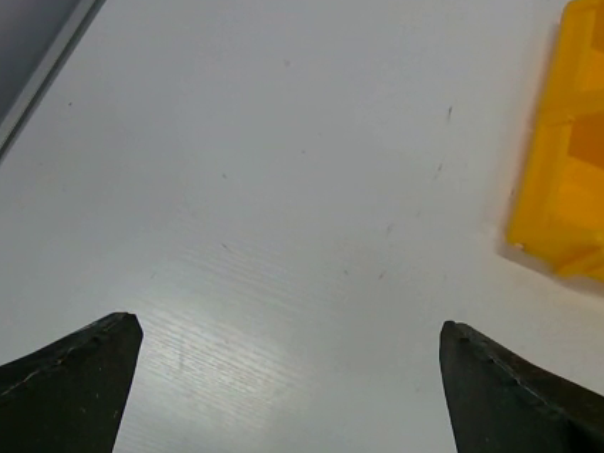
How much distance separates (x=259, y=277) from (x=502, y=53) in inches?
11.71

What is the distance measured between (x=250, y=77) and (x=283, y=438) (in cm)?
28.0

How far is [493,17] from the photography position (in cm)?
51.3

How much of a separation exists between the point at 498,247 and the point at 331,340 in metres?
0.15

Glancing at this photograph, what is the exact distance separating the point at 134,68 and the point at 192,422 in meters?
0.28

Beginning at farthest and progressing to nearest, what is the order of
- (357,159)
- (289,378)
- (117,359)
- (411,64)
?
(411,64)
(357,159)
(289,378)
(117,359)

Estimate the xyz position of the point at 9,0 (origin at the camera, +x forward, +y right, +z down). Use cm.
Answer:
(42.4, -21.6, -16.6)

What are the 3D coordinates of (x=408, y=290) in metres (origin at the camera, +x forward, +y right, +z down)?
(0.415, 0.080, 0.048)

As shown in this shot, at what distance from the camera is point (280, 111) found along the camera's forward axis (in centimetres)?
45.2

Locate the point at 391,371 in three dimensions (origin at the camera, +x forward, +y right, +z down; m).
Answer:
(0.392, 0.064, 0.104)

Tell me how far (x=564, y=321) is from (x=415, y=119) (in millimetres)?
199

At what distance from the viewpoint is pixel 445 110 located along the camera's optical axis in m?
0.47

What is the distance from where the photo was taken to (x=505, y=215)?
0.45 meters

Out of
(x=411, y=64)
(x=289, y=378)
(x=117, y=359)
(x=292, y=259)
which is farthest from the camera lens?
(x=411, y=64)

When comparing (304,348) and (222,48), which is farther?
(222,48)

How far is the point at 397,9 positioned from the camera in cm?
50.1

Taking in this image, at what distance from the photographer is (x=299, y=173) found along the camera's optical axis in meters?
0.44

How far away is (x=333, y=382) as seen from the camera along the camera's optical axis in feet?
1.26

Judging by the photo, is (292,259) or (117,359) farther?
(292,259)

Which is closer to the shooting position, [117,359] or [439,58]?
[117,359]

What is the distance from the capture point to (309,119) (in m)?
0.45

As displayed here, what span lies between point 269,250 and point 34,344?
172 mm

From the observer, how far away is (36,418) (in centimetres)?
9.4
